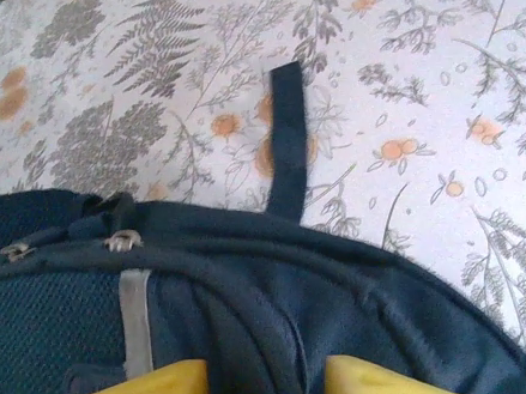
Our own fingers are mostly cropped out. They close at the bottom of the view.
How big is the gap between the gripper tips and the zip slider at 20,247?

6.0 inches

Tell me the along-axis distance from the gripper's tips to the backpack at 42,297.

1.8 inches

left or right to line up w/ the backpack at 42,297?

Left

